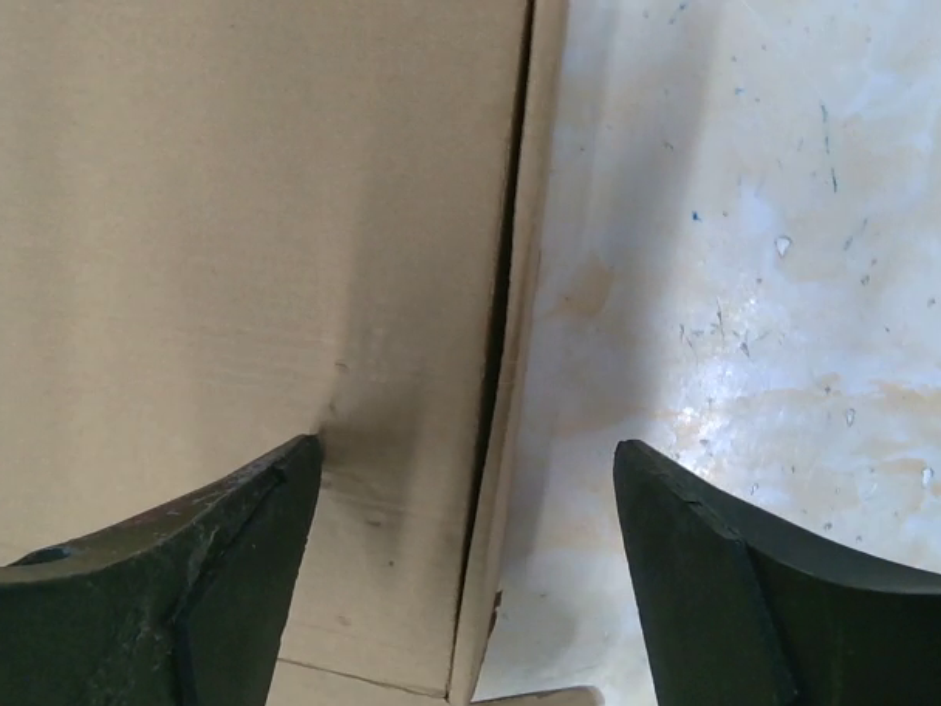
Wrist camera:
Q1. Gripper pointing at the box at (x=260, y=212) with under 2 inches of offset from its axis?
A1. no

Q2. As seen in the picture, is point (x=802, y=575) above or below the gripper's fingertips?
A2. below

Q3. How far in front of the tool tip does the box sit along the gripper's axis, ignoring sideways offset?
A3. 1.8 inches

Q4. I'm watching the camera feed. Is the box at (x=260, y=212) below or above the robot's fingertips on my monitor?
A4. above

